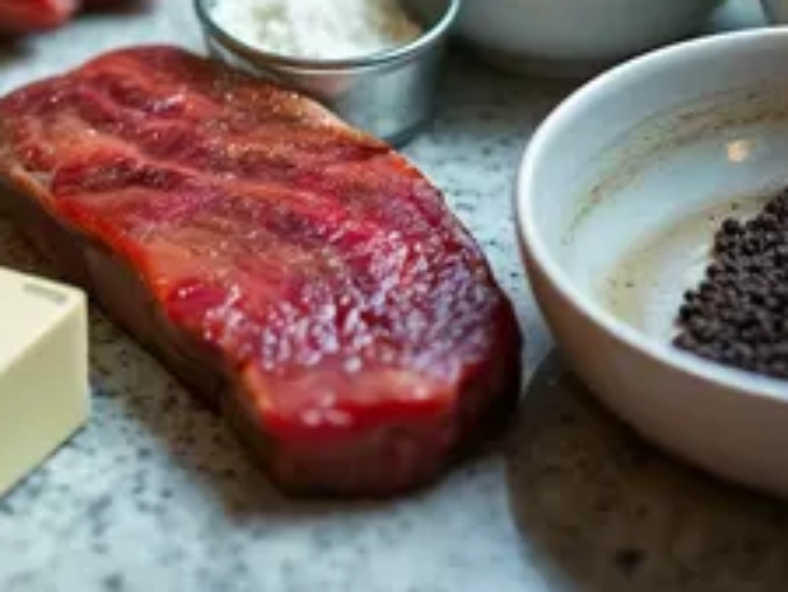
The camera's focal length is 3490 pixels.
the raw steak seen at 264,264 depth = 98.6 cm
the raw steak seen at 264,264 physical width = 8.3 cm
